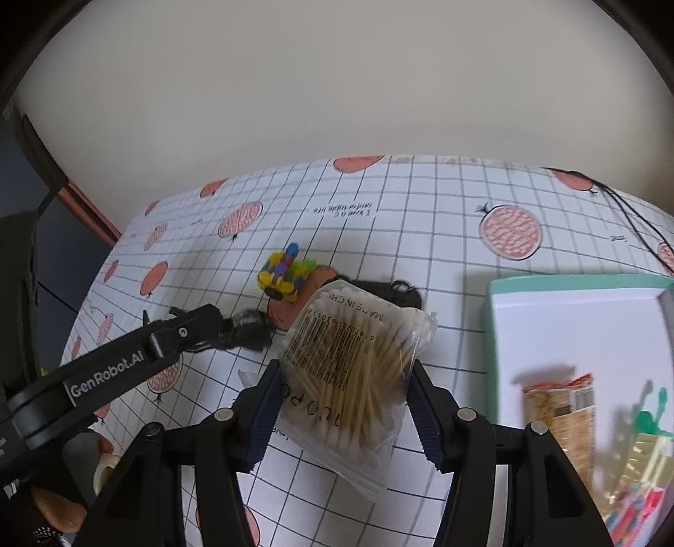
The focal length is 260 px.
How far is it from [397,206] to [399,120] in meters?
0.139

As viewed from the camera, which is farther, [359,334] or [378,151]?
[378,151]

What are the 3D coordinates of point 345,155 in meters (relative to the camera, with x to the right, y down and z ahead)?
(0.005, -0.197, 0.323)

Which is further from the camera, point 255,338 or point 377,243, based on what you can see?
point 377,243

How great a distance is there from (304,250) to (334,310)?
0.147m

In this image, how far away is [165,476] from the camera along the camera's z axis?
48 mm

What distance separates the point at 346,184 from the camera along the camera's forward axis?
0.938ft

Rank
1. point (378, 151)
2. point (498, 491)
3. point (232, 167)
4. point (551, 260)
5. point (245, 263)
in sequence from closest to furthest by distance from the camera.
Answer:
point (498, 491)
point (551, 260)
point (245, 263)
point (378, 151)
point (232, 167)

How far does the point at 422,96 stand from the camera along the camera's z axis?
0.234 meters

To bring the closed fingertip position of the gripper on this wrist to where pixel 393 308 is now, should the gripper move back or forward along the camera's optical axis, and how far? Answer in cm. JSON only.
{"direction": "back", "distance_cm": 2.0}

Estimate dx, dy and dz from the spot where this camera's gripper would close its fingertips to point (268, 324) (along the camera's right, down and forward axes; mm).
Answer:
(-62, -14, 79)

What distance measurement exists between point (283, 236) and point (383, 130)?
0.637 feet

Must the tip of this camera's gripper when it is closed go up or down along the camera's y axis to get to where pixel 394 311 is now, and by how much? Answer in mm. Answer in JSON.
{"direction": "up", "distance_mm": 31}

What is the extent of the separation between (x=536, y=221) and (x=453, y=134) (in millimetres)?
157

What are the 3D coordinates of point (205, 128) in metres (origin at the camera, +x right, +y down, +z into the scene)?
(-0.252, -0.313, 0.357)

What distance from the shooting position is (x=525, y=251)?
17.7cm

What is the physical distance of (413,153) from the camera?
0.290m

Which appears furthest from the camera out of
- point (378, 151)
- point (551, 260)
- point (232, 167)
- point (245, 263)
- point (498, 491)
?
point (232, 167)

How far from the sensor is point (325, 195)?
11.27 inches

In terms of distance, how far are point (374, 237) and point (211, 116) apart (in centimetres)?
38.7

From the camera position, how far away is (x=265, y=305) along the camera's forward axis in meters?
0.229

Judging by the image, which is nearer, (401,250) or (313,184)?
(401,250)

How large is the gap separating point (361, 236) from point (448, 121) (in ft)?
0.649

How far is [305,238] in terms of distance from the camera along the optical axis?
257 mm

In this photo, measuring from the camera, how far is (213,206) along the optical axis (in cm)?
37.1

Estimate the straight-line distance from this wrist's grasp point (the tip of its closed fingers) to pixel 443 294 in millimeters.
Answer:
100

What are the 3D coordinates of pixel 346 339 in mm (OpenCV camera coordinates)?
(2, 18, 108)
